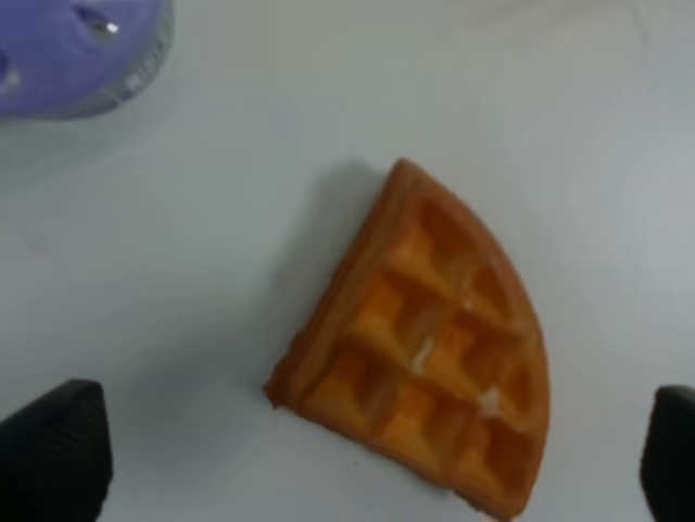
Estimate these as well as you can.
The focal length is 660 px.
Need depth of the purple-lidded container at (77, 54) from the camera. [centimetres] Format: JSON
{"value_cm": 14.3}
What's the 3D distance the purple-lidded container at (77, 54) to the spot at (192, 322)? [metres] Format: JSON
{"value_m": 0.083}
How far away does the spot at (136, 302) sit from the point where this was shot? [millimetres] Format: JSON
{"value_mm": 195}
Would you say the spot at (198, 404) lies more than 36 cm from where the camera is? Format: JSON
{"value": false}
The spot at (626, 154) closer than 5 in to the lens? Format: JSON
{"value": false}
